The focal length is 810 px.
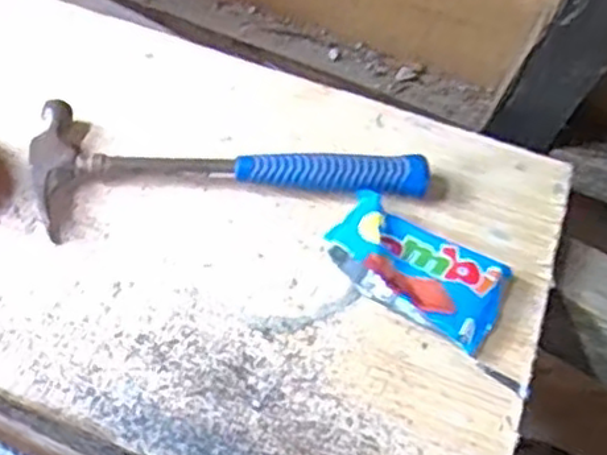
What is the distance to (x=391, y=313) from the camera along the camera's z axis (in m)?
0.517

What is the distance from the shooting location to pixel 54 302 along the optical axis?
0.486 m

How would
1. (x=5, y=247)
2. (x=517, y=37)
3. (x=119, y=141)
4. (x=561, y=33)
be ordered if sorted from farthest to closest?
(x=517, y=37) > (x=561, y=33) > (x=119, y=141) > (x=5, y=247)

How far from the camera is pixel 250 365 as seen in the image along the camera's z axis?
1.584 ft

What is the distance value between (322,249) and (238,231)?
0.056 meters

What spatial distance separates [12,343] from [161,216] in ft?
0.417

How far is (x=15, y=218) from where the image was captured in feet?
1.678

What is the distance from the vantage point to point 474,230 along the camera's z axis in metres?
0.558

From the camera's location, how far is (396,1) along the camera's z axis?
74.5cm

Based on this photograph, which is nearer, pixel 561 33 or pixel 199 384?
pixel 199 384

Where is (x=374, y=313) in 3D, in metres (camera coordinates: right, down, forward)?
(0.043, 0.053, 0.513)

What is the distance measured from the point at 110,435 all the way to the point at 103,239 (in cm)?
13.1

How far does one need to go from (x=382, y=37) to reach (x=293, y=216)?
0.306 metres

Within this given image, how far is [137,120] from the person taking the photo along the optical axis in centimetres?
57.5

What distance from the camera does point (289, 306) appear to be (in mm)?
508

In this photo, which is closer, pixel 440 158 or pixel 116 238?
pixel 116 238

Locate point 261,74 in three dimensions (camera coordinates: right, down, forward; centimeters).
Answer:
(-3.2, -11.5, 61.1)

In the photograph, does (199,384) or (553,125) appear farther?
(553,125)

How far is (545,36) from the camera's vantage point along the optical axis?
2.175 ft

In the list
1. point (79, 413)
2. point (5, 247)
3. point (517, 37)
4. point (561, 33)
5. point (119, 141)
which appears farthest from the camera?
point (517, 37)

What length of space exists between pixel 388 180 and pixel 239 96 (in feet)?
0.431

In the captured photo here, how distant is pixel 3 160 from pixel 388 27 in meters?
0.394

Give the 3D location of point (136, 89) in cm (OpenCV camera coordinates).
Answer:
(-12.3, -10.3, 59.1)
